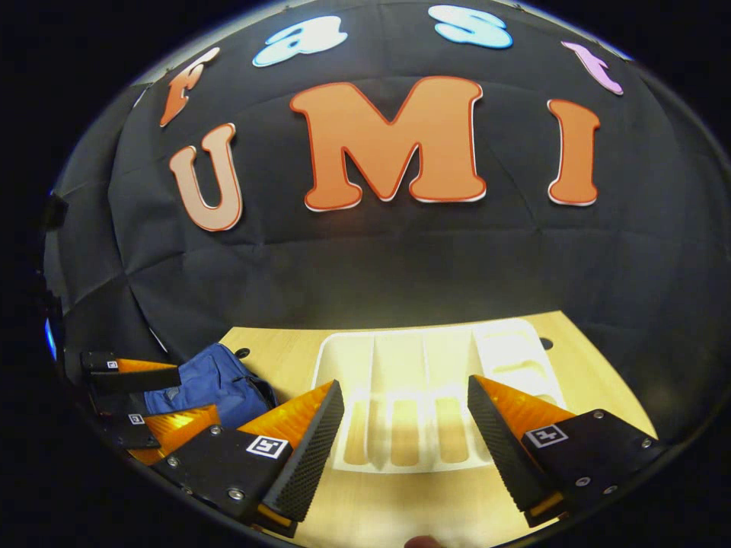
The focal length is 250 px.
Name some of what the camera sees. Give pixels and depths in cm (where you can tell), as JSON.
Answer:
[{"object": "cutlery tray", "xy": [423, 339], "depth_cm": 35.9}, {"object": "schoolbag", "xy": [210, 380]}]

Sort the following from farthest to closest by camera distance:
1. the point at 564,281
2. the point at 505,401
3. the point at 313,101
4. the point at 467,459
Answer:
the point at 564,281, the point at 313,101, the point at 467,459, the point at 505,401

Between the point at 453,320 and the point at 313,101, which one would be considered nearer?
the point at 313,101

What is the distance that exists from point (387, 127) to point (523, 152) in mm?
276

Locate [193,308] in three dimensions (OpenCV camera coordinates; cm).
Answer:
(-58.6, 12.4, 66.3)

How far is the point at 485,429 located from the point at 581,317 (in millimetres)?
740

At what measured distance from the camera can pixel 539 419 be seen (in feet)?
0.22

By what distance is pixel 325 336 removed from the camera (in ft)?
2.25

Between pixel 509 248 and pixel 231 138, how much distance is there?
2.350ft

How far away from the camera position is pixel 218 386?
1.177 feet

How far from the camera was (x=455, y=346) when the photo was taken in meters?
0.36

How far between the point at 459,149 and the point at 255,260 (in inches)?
21.99

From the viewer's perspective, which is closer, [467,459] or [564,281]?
[467,459]

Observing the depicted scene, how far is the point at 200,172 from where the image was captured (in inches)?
19.12

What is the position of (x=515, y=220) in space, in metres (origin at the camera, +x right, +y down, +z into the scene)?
(0.311, -0.131, 0.430)

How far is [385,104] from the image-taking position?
0.35 m

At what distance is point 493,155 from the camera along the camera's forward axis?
374 millimetres

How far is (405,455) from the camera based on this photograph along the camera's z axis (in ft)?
0.98
